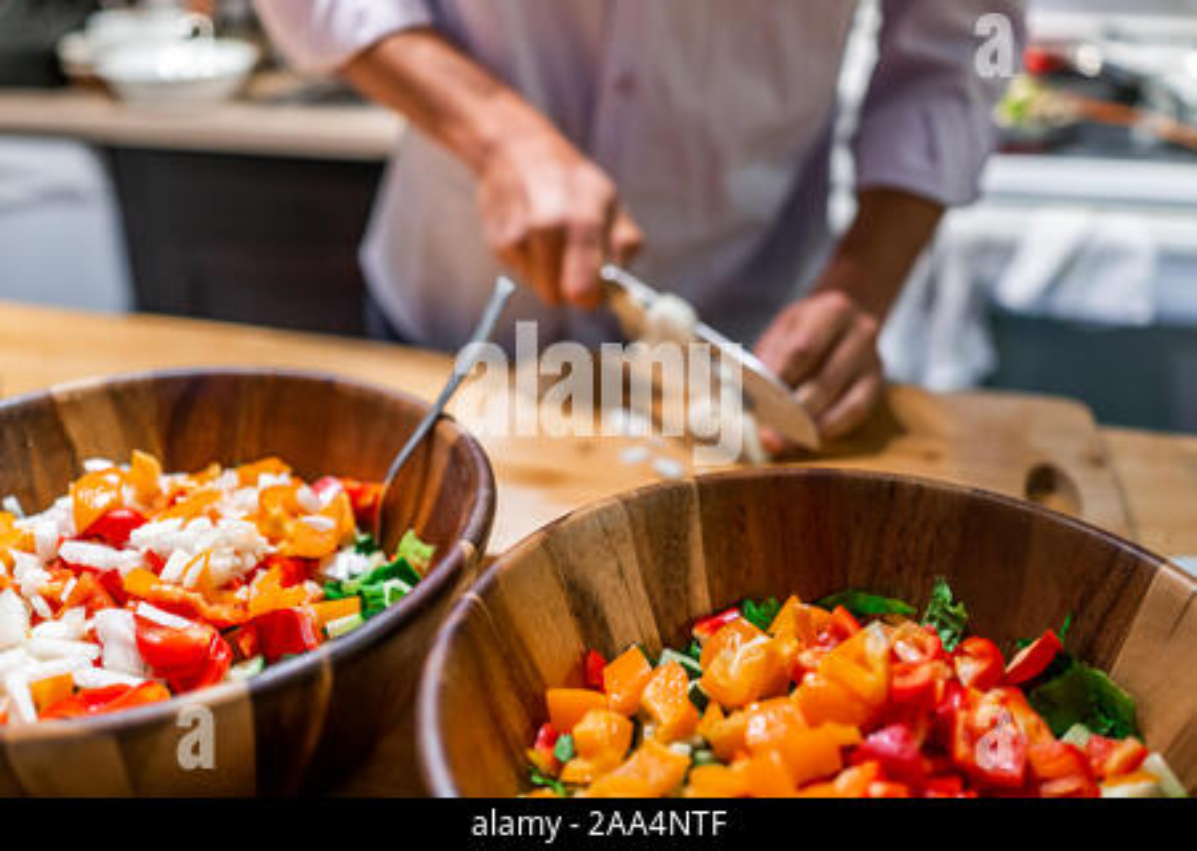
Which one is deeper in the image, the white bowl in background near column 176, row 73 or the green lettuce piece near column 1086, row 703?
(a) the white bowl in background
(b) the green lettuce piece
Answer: (a) the white bowl in background
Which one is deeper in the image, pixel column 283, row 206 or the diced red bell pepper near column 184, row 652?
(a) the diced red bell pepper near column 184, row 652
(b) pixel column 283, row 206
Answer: (b) pixel column 283, row 206
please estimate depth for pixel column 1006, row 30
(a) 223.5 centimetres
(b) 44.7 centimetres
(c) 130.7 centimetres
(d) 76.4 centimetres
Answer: (c) 130.7 centimetres
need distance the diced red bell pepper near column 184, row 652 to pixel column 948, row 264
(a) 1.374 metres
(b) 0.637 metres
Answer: (a) 1.374 metres
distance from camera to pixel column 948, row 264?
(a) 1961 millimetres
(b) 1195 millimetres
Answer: (a) 1961 millimetres
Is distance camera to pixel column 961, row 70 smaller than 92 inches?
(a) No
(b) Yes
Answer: (b) Yes
